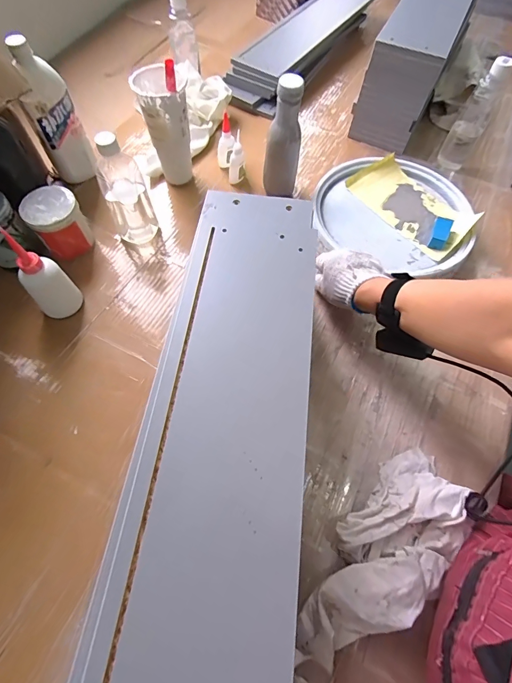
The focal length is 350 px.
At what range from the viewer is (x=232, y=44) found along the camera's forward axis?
102.8cm

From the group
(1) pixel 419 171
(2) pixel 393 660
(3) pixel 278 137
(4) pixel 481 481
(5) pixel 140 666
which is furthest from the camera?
(1) pixel 419 171

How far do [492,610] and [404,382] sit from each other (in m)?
0.282

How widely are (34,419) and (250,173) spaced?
1.996 ft

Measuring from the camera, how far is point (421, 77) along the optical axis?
26.22 inches

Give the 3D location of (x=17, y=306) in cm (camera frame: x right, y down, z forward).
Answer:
(-50.4, -7.4, 73.8)

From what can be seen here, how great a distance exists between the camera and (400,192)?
695 millimetres

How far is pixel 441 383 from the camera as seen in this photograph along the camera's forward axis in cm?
53.1

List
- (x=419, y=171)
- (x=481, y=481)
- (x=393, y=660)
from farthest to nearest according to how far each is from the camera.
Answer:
(x=419, y=171)
(x=481, y=481)
(x=393, y=660)

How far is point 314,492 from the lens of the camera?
1.498 ft

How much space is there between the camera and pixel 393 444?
19.19 inches

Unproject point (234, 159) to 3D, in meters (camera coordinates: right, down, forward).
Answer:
(-0.043, -0.357, 0.685)

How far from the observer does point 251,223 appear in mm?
393

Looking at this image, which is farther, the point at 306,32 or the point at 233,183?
the point at 306,32

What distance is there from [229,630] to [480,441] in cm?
40.3

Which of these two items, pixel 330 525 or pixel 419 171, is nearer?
pixel 330 525

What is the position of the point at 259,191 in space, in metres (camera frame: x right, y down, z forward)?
(0.007, -0.326, 0.759)

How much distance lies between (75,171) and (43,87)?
0.135m

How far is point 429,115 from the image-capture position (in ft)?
2.840

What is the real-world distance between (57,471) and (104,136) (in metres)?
0.466

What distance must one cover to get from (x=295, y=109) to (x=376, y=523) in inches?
23.75

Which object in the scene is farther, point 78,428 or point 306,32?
point 306,32

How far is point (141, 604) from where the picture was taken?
0.346m
